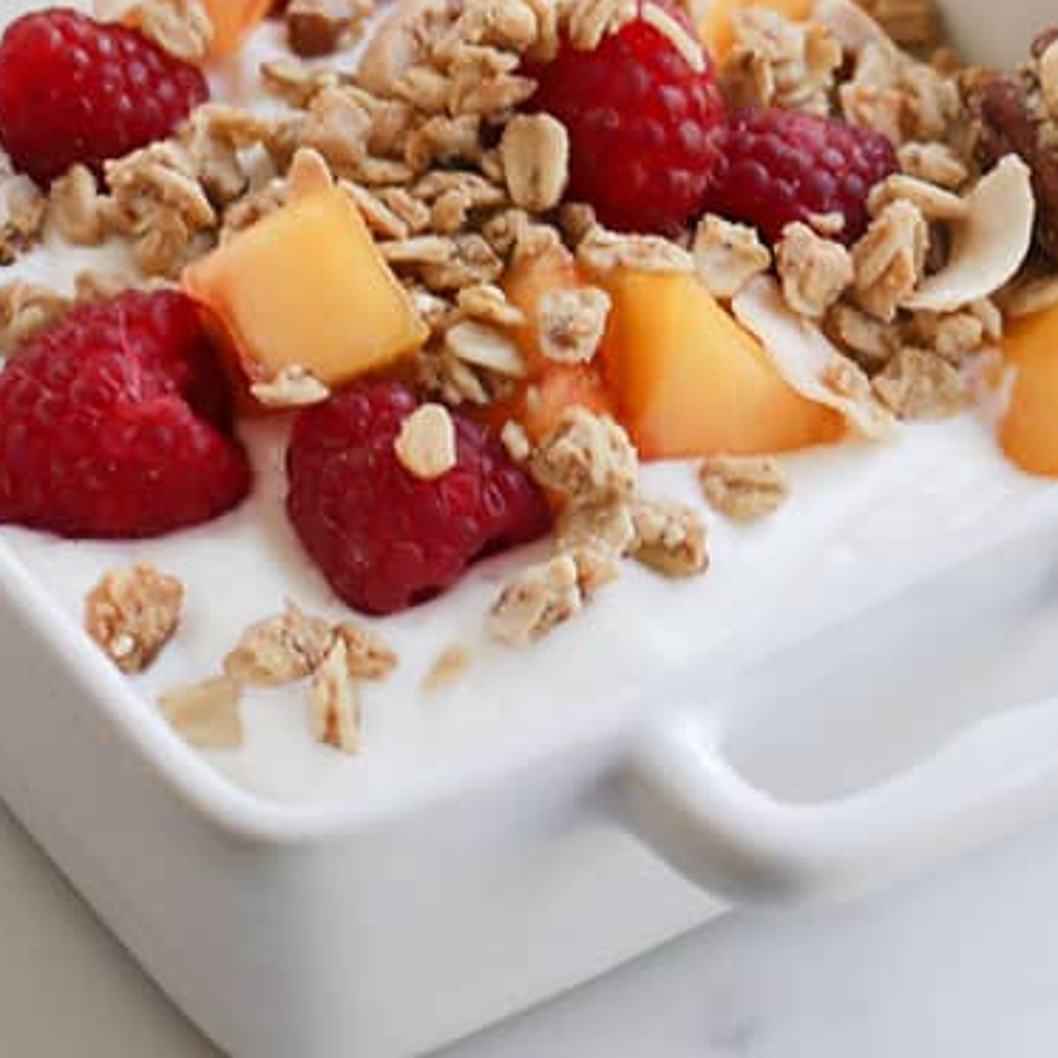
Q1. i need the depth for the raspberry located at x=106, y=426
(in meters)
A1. 0.420

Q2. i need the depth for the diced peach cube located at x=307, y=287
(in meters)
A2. 0.431

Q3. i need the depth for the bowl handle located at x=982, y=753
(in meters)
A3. 0.397

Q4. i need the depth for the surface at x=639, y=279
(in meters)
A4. 0.436

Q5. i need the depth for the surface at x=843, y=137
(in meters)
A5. 0.453

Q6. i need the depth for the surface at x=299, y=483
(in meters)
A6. 0.425

